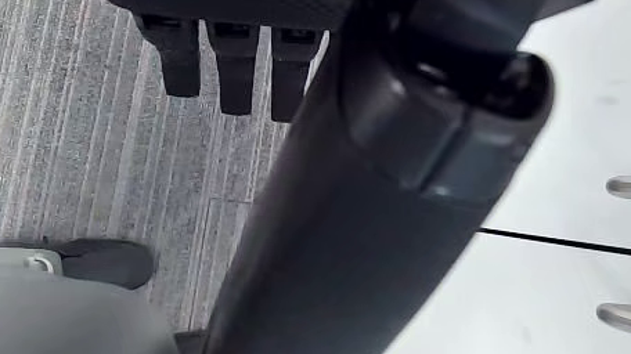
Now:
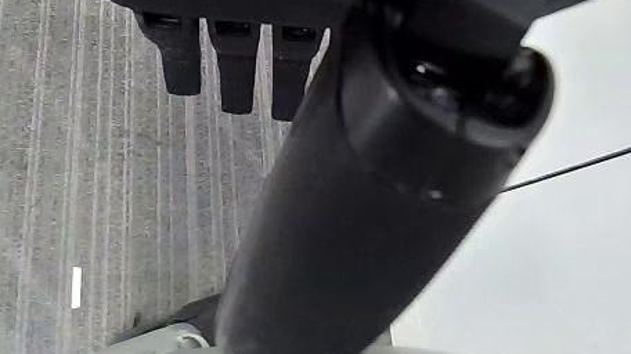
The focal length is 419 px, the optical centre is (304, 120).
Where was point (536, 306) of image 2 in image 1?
[416, 338]
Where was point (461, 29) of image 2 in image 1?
on the gripper
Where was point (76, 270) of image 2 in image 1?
out of view
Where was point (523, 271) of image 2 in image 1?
hidden
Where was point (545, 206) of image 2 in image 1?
hidden
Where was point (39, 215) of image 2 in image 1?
out of view
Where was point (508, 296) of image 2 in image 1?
hidden
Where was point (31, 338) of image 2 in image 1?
out of view
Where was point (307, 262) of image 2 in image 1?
on the gripper
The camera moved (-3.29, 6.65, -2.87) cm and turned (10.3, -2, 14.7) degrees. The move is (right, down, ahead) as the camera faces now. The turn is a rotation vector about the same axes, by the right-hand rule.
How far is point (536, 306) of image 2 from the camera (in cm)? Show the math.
In image 1: (416, 338)
Lens distortion: small
With the camera's turn undone = (416, 338) rotated by (-10.3, 2, -14.7) degrees = (515, 403)
Disparity in y = 403 - 306 = 97 px
Pixels from centre = 403 - 120 = 283 px
Depth = (focal length * move down - pixels from centre * move ahead) / disparity = (419 * 6.65 - 283 * (-2.87)) / 97 = (2786.35 - (-812.21)) / 97 = 3598.56 / 97 = 37.1 cm
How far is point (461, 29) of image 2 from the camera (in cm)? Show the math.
In image 1: it moves with the camera, so can't triangulate
Depth ~ 5.5 cm
